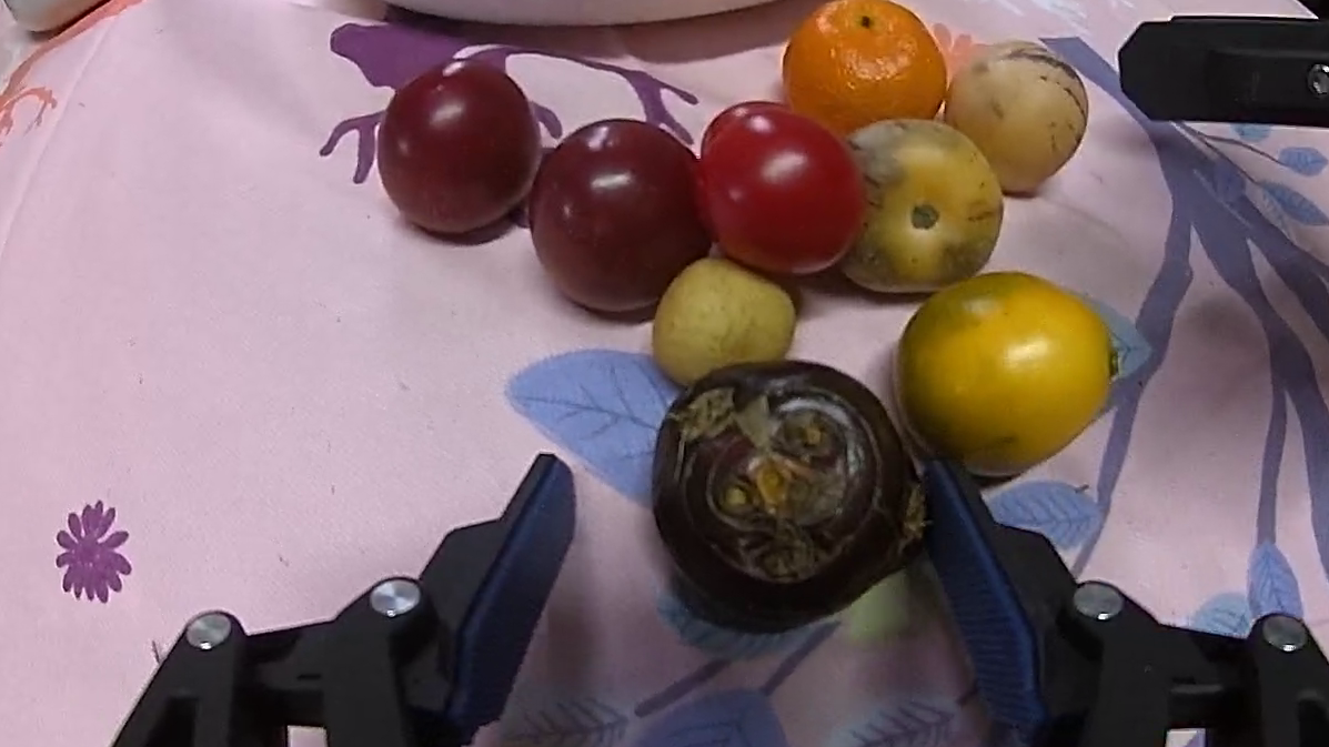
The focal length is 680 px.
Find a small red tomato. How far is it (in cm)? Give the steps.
Pixel: (785, 208)
Opposite edges: (701, 190), (864, 190)
Apparent size = 864 − 701 = 163 px
True size ≈ 3.0 cm
Distance from the camera = focal length × true size ÷ apparent size = 680 × 3.0 ÷ 163 = 12.5 cm
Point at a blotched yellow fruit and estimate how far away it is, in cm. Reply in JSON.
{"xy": [1007, 363], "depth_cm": 10.6}
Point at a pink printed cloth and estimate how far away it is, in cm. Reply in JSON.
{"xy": [168, 369], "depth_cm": 12.2}
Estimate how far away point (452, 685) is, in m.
0.063
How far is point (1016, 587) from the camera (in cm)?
7.7
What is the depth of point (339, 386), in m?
0.128
